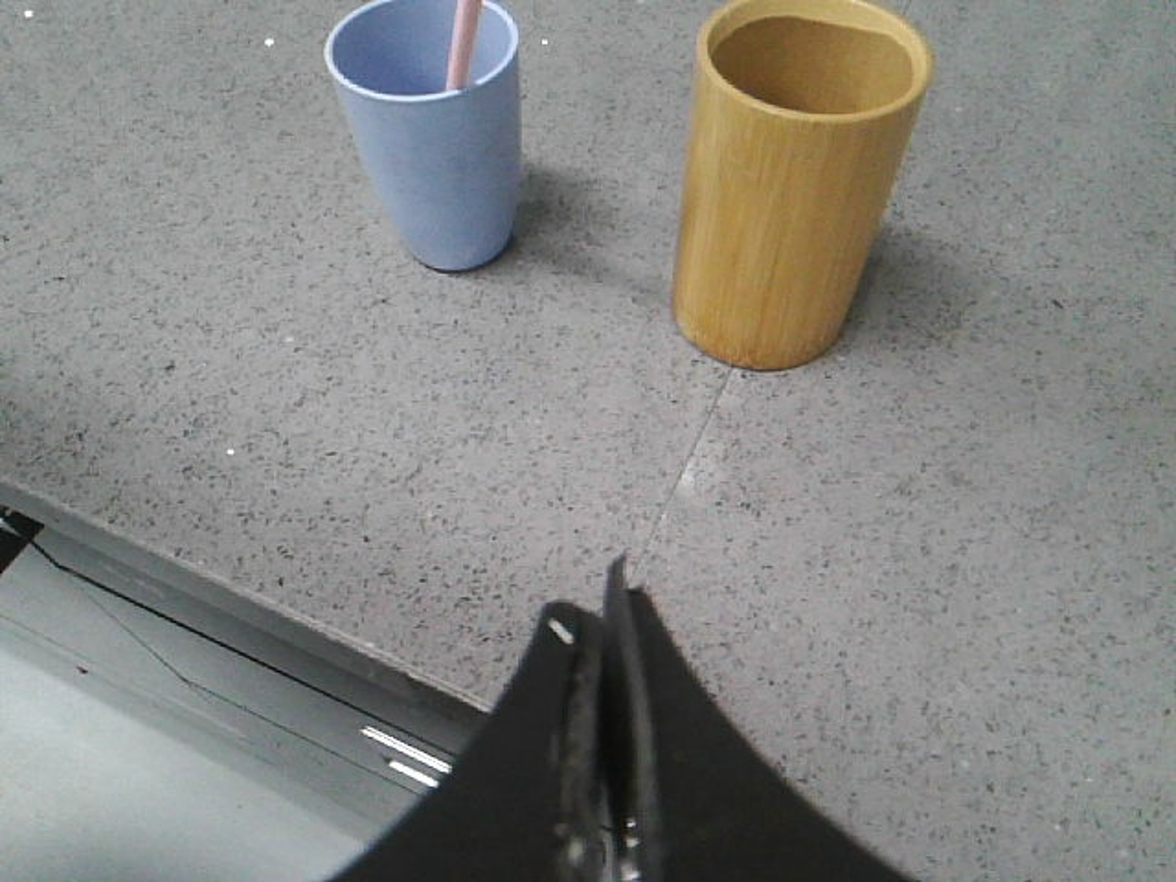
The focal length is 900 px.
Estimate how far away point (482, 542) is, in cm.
35.6
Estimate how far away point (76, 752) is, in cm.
104.1
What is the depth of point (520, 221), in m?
0.462
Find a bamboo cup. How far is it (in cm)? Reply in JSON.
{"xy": [811, 87], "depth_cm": 36.5}
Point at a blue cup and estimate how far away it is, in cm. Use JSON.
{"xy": [438, 151], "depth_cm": 36.7}
